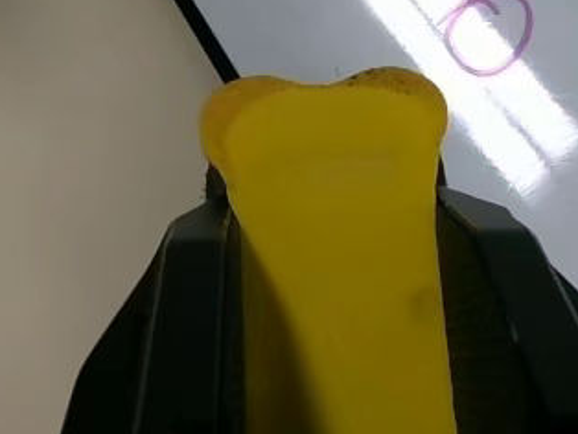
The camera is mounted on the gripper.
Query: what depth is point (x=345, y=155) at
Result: 9.6 centimeters.
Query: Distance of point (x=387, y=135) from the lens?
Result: 9.7 centimeters.
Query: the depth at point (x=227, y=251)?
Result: 8.5 centimeters.
